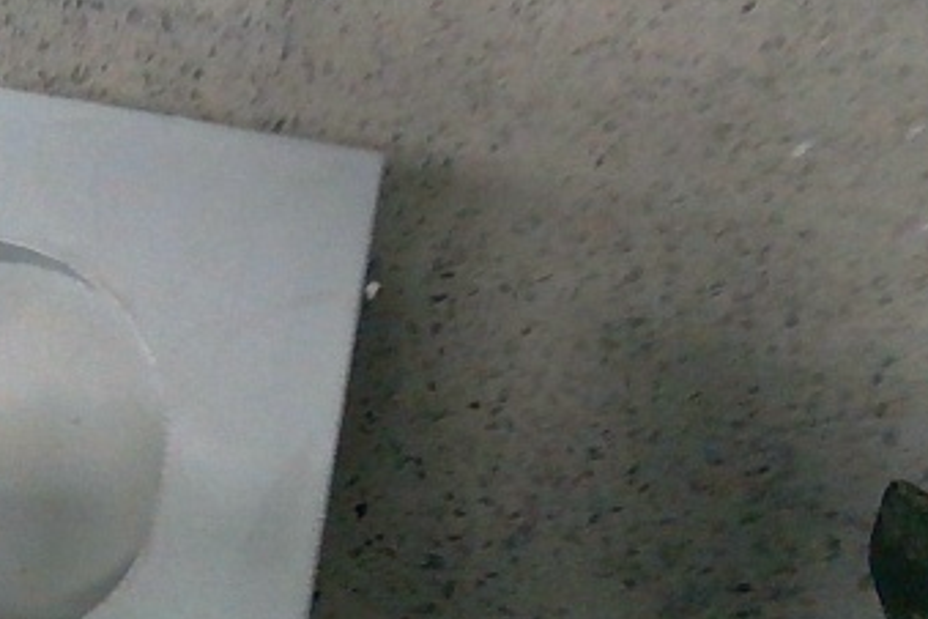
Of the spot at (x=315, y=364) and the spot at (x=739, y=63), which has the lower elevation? the spot at (x=739, y=63)
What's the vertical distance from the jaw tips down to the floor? 11cm
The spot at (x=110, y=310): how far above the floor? 7cm
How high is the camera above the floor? 21cm
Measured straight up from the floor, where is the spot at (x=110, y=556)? 7cm
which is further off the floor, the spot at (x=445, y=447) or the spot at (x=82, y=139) the spot at (x=82, y=139)
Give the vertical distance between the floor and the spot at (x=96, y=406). 7cm
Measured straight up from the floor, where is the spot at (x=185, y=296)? 8cm
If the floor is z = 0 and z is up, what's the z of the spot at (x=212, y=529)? 8cm
